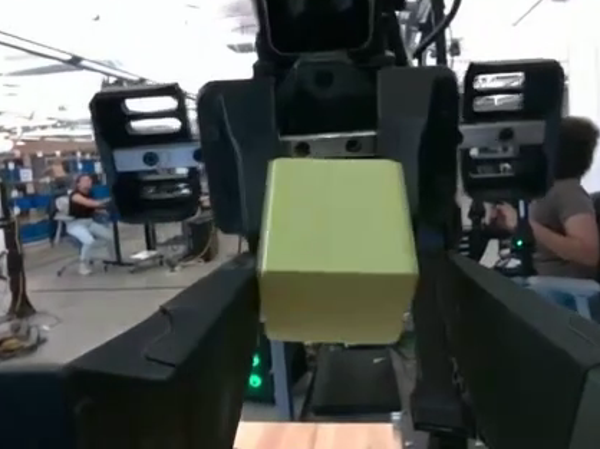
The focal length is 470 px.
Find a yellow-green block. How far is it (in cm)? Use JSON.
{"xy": [336, 253], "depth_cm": 10.6}
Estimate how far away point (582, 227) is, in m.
1.824
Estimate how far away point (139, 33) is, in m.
5.016
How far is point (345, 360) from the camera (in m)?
2.574
